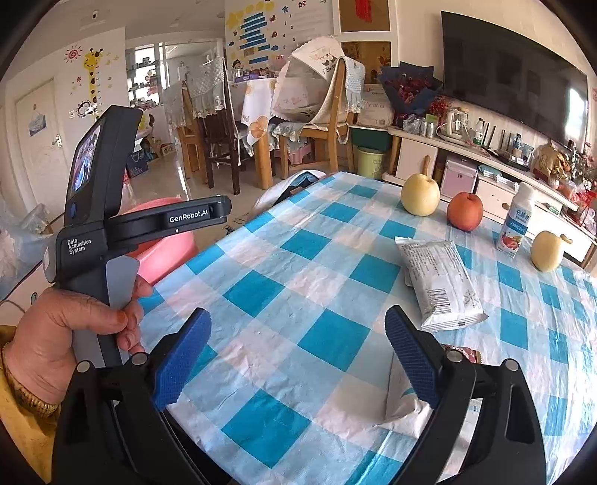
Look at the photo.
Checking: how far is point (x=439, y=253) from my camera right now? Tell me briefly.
Estimated at 26.5 centimeters.
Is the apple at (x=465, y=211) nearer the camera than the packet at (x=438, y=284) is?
no
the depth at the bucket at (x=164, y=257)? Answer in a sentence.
That's 28.3 centimeters.
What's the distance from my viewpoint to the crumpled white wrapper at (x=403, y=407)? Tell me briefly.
Somewhere near 13.6 centimeters.
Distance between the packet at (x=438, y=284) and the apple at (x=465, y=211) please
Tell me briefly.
Just about 20.4 centimeters.
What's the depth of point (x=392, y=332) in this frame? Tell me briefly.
Looks like 10.0 centimeters.
